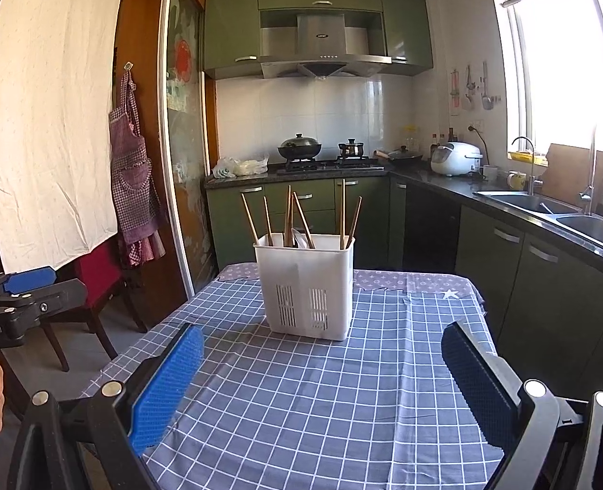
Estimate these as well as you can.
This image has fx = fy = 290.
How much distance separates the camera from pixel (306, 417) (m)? 0.308 meters or so.
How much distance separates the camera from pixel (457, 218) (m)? 1.141 meters or so.
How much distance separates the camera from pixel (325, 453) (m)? 0.257 meters or so.
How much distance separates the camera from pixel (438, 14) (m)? 1.577 meters or so.
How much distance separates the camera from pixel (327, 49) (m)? 1.825 meters or so.
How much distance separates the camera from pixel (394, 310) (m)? 0.505 meters or so.
